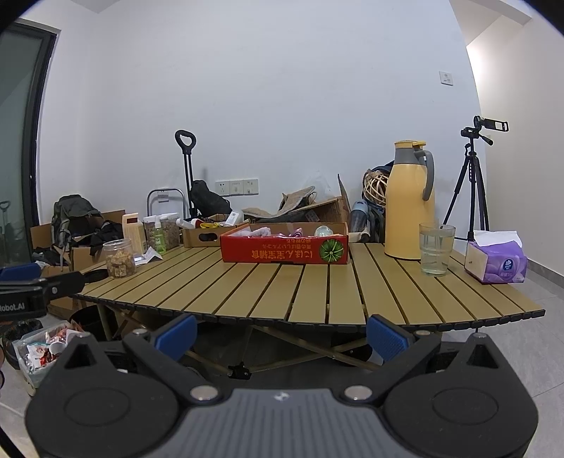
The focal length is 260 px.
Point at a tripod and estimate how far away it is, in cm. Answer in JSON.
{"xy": [474, 181], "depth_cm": 96.7}
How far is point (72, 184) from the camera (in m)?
1.550
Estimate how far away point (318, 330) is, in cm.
36.4
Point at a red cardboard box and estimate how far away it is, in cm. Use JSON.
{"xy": [282, 248], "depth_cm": 64.4}
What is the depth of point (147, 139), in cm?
144.1
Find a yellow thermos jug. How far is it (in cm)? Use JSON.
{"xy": [409, 201], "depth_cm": 59.2}
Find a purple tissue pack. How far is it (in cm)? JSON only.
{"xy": [495, 259], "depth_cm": 40.5}
